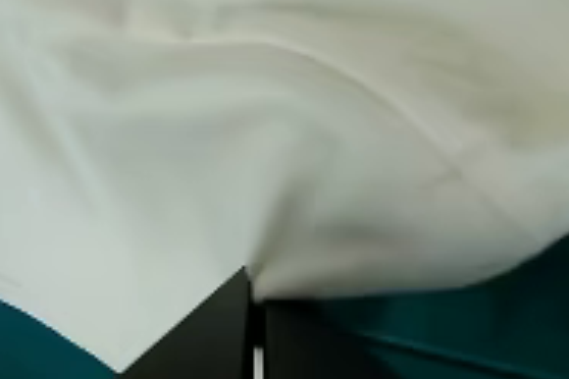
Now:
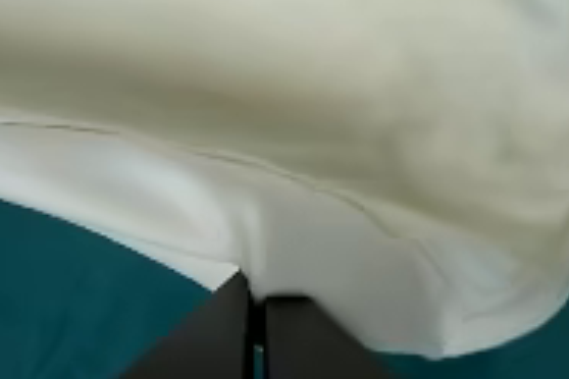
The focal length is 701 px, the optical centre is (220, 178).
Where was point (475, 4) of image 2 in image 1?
out of view
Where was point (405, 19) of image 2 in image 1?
out of view
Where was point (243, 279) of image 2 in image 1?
on the gripper
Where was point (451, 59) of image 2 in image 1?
out of view
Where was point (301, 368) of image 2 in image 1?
on the gripper
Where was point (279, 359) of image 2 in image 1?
on the gripper
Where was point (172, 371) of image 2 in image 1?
on the gripper
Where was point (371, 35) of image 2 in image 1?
out of view
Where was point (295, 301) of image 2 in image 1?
on the gripper
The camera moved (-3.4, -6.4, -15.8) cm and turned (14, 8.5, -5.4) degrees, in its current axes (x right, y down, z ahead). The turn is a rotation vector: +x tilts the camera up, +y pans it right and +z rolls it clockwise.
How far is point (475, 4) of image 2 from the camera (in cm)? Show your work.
In image 1: out of view, so can't triangulate
Depth by eye ≈ 27.3 cm
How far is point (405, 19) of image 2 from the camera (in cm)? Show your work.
In image 1: out of view, so can't triangulate
Depth by eye ≈ 27.5 cm
